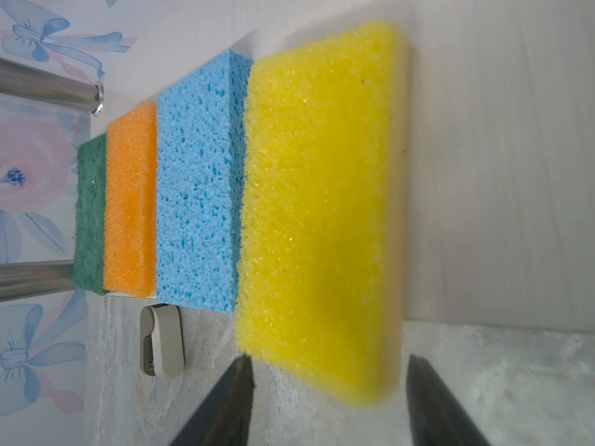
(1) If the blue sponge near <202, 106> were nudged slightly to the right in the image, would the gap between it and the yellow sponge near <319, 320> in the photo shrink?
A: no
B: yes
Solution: B
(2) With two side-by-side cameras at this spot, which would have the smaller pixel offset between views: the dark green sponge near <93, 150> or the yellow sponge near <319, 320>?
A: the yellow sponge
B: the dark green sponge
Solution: B
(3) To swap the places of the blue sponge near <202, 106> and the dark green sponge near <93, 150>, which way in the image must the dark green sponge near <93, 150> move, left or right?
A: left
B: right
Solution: B
